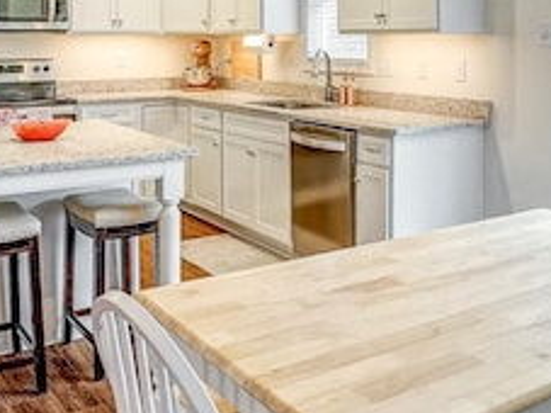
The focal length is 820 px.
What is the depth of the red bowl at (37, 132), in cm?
348.4
